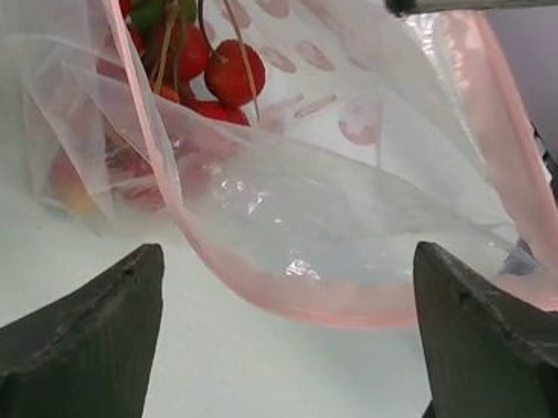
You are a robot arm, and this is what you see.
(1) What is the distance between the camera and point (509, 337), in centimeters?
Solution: 8.5cm
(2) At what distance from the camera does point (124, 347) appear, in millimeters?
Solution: 114mm
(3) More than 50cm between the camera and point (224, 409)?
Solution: Nope
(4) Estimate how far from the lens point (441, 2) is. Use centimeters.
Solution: 13.7cm
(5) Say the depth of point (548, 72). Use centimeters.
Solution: 67.6cm
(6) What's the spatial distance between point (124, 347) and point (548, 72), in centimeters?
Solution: 68.3cm
